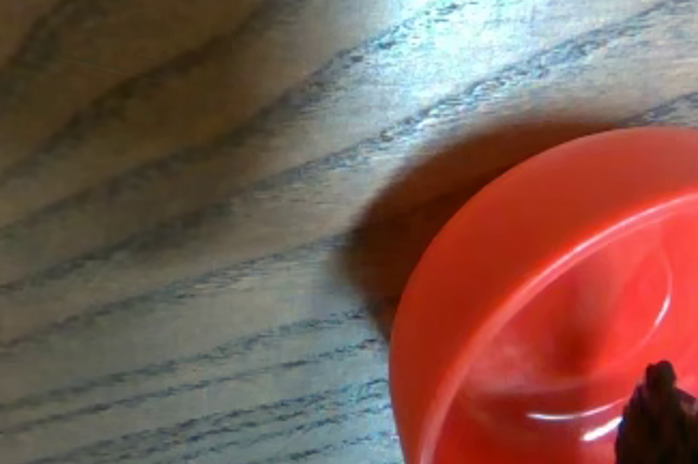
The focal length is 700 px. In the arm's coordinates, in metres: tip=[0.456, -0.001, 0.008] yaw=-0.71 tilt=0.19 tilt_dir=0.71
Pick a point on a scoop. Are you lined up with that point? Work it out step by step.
Scoop: pixel (658, 243)
Spot straight below the gripper: (292, 364)
Error right in the image ~ 0.051 m
Error up in the image ~ 0.022 m
Image right, in the arm's axes = (cos(yaw), sin(yaw)) = (cos(-0.71), sin(-0.71)) = (0.758, -0.652)
Image up, in the arm's axes = (-sin(yaw), cos(yaw)) = (0.652, 0.758)
Move = error right * image right + error up * image up = 0.051 * (0.758, -0.652) + 0.022 * (0.652, 0.758) = (0.053, -0.017) m
New position = tip + move = (0.456, -0.001) + (0.053, -0.017) = (0.509, -0.018) m
Distance to move = sqrt(0.053**2 + (-0.017)**2) = 0.056 m
Lined up (within 0.02 m)? 0.056 >= 0.02, so no
